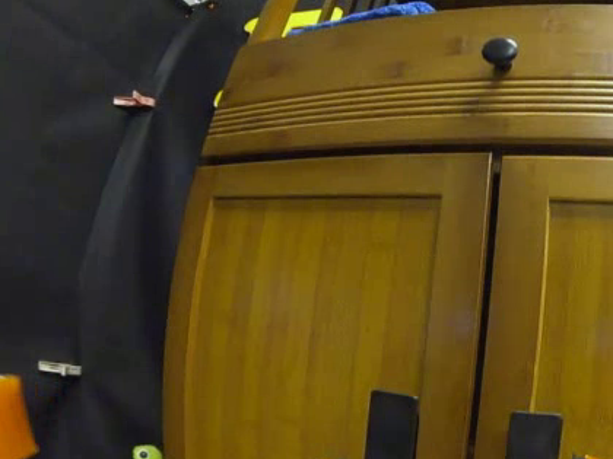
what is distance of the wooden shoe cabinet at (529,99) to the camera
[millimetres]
Roughly 288 millimetres
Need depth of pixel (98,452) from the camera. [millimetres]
Roughly 863 millimetres
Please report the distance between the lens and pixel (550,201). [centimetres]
Roughly 26 centimetres
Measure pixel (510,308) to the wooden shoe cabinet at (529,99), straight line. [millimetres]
Roughly 167 millimetres
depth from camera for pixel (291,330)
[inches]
Roughly 13 inches
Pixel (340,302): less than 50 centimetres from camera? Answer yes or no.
Yes
